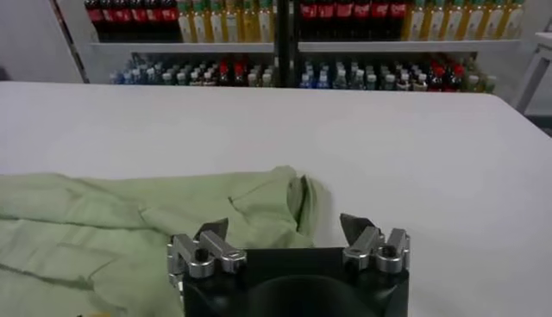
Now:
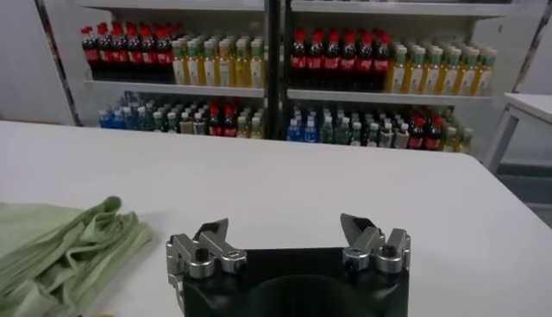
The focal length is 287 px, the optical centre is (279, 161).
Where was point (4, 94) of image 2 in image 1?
[16, 64]
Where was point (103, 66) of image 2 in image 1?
[108, 27]
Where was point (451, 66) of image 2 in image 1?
[476, 6]
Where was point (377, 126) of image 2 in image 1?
[393, 77]
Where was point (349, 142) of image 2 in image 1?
hidden
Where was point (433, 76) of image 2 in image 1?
[455, 19]
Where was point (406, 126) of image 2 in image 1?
[424, 76]
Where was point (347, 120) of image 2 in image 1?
[361, 72]
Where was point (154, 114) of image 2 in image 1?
[164, 76]
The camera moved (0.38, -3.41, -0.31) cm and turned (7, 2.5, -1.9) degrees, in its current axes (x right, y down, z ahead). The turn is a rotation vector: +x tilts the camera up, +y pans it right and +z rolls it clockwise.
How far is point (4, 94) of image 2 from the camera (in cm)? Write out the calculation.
Match in image 1: (16, 64)
Lens distortion: small
Corrected for the turn = (16, 64) rotated by (-7, -2.5, 1.9) degrees = (5, 90)
Shift in y = 90 - 94 = -4 px, too small to triangulate
Estimated depth ~ 219.1 cm
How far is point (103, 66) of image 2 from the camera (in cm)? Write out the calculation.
Match in image 1: (108, 27)
Lens distortion: small
Corrected for the turn = (108, 27) rotated by (-7, -2.5, 1.9) degrees = (103, 59)
Shift in y = 59 - 66 = -7 px, too small to triangulate
Estimated depth ~ 136.8 cm
